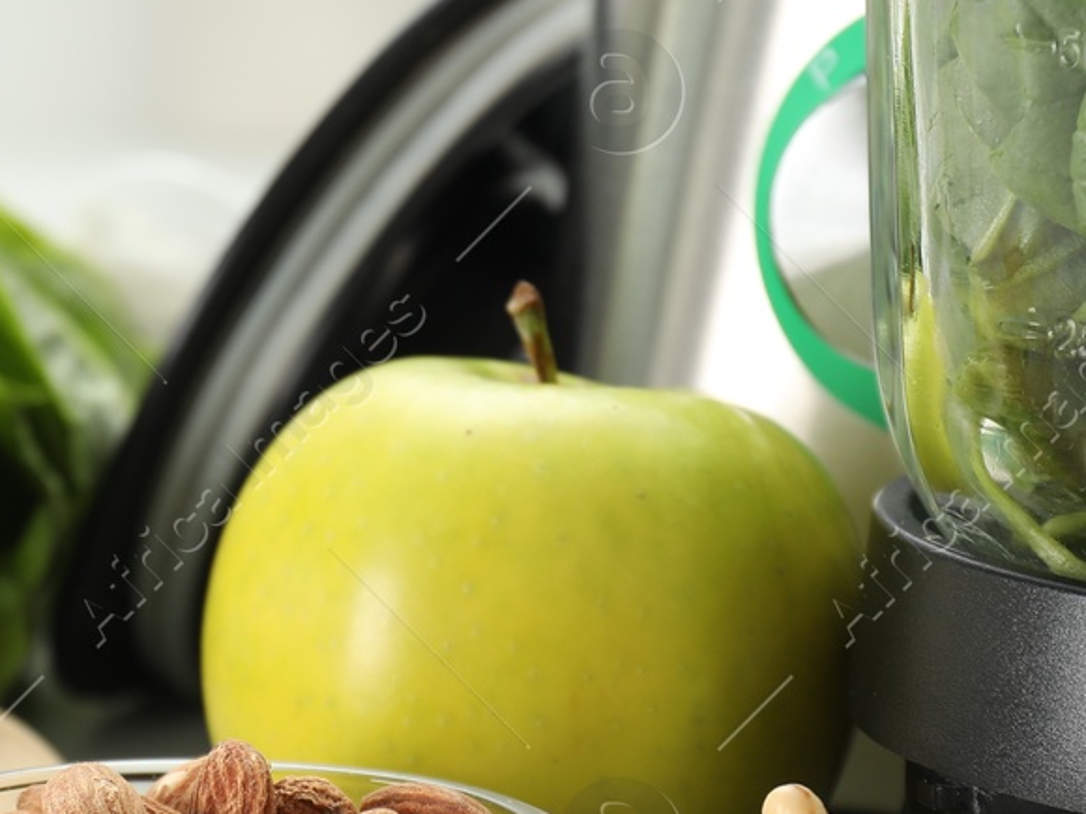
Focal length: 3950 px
How wide is the green apple located at (545, 605) from the gripper's point of view?
A: 0.084 meters B: 0.162 meters C: 0.313 meters D: 0.602 meters
A
What's the depth of the green apple located at (545, 605) in this frame?
A: 1.399 meters B: 0.526 meters C: 0.858 meters D: 0.322 meters
B
